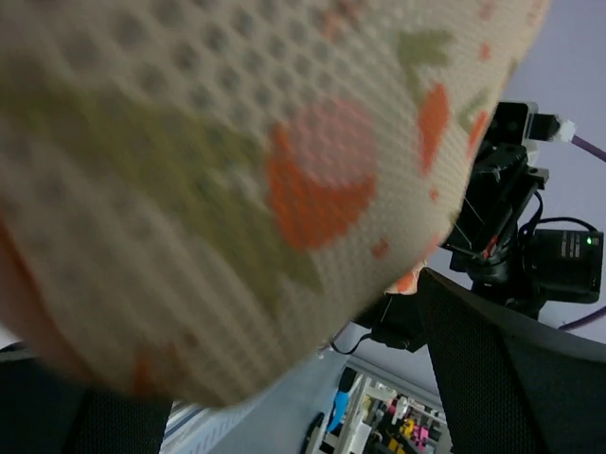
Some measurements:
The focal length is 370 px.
Query: Estimate depth: point x=559, y=369. Report lengths in centimetres. Tell me briefly.
Result: Estimated at 6.3 centimetres.
Query: Identify the one closer to the camera: point x=583, y=436 or point x=472, y=179. Tell me briefly.
Result: Point x=583, y=436 is nearer the lens.
Query: How much distance separates the camera from point x=580, y=281? Report lengths in centimetres. Tell me briefly.
Result: About 32.4 centimetres.
Query: How far is point x=580, y=281 to point x=559, y=369? Report lengths in centimetres. Tell me briefly.
Result: It's about 32.8 centimetres.
Query: how far apart point x=554, y=206 and point x=583, y=436
Report lengths in centimetres. Tell me briefly.
Result: Estimated: 80.7 centimetres.
Query: I want to know how far point x=484, y=378 is from the camera. Report lengths in centimetres. Tell me briefly.
Result: 9.0 centimetres, roughly.
Query: From the camera's point of view, which is nearer: point x=54, y=385 or point x=554, y=206? Tell me briefly.
Result: Point x=54, y=385 sits closer.
Query: Taking depth into account, what's the distance between point x=54, y=385 and point x=472, y=179? Report lengths in centimetres. Tell me briefly.
Result: Straight line: 28.8 centimetres.
